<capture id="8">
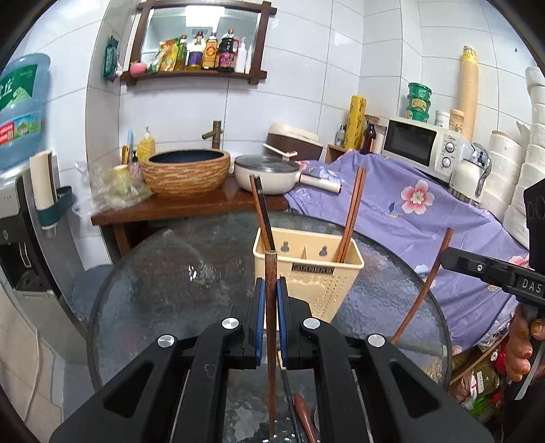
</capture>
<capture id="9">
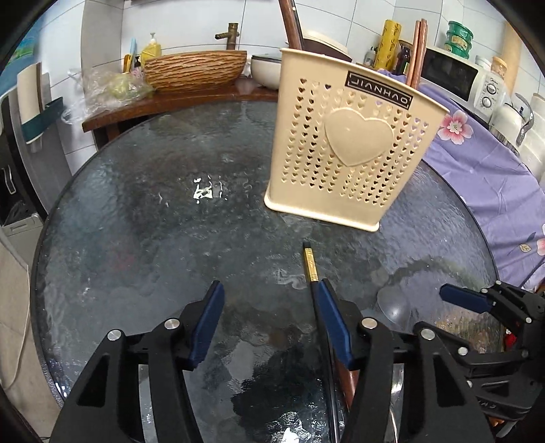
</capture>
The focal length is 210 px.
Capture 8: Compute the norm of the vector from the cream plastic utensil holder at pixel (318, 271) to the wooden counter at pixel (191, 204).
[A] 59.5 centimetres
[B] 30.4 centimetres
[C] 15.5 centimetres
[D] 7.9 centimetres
A

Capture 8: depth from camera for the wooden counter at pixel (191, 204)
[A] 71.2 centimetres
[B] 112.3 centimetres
A

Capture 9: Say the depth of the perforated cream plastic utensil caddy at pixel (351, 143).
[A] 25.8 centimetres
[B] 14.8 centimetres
B

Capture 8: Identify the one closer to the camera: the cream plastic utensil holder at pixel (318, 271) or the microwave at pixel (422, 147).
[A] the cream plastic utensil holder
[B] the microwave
A

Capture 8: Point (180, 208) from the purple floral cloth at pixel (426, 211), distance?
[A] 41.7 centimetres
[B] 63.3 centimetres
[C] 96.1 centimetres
C

